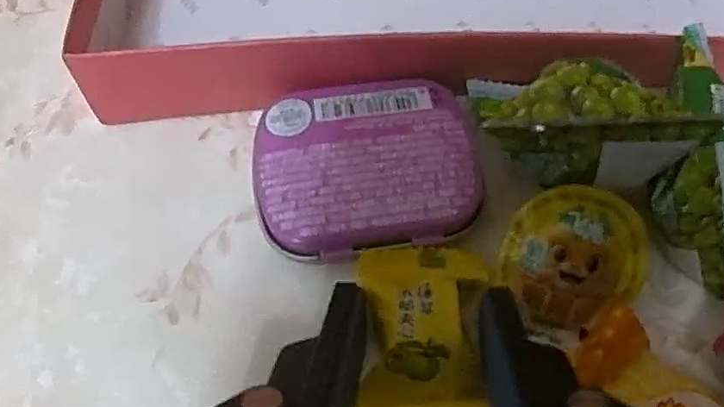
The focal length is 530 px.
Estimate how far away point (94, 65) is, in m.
0.124
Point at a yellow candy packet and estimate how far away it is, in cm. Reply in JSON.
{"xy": [427, 375], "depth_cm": 11.1}
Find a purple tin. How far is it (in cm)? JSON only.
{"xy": [369, 165], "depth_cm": 13.1}
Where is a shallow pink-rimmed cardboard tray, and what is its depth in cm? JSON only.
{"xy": [202, 9], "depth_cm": 17.5}
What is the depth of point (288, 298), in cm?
12.8
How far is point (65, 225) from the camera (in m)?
0.129
